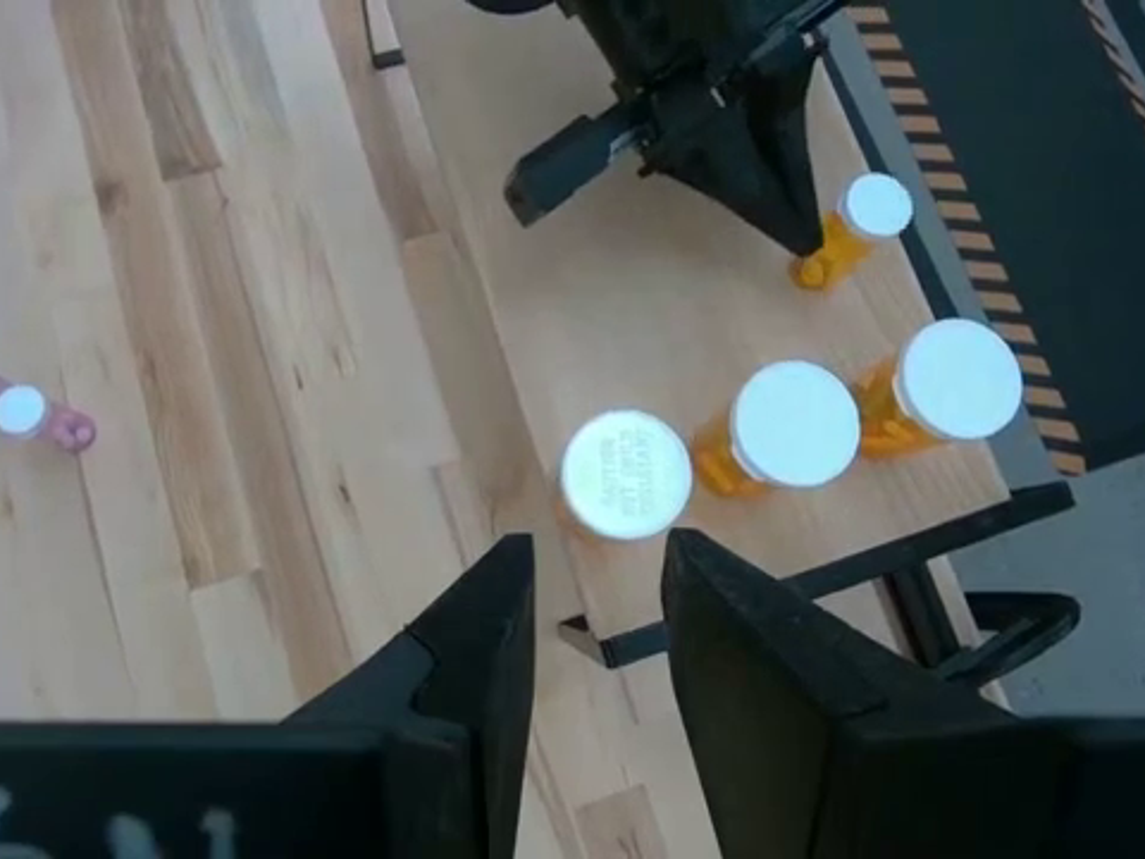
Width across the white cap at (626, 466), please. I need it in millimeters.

45 mm

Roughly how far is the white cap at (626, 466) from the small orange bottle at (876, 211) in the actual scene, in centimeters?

14.4 cm

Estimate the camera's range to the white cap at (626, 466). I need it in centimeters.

26.7 cm

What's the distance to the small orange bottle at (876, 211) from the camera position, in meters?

0.299 m

